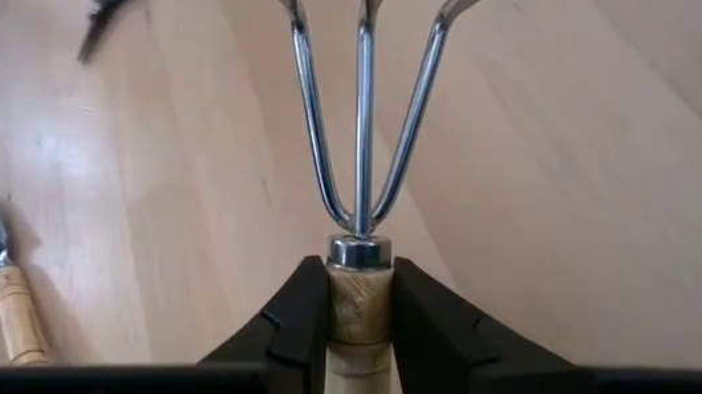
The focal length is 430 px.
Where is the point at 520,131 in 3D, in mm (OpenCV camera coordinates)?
(62, -24, 163)

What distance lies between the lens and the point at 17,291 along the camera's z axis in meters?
0.222

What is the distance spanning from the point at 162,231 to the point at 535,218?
0.169 metres

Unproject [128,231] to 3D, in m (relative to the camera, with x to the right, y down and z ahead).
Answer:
(-0.118, 0.018, 0.219)

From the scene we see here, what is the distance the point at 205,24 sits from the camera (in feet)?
0.797

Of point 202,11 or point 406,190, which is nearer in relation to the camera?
point 406,190

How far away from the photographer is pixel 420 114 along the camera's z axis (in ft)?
0.329

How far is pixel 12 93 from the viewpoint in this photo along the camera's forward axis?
301 millimetres

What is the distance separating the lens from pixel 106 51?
0.271 meters

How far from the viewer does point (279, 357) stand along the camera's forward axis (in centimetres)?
5.9

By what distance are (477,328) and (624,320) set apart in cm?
9.2

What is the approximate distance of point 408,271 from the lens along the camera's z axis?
9.7 cm

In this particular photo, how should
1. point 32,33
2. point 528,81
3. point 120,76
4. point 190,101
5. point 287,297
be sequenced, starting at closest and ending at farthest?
point 287,297 < point 528,81 < point 190,101 < point 120,76 < point 32,33

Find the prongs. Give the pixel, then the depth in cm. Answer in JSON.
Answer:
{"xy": [362, 48], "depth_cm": 9.7}

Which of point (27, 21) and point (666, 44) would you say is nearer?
point (666, 44)

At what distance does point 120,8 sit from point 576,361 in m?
0.320

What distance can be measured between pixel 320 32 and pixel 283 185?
79 millimetres

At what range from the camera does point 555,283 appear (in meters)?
0.145
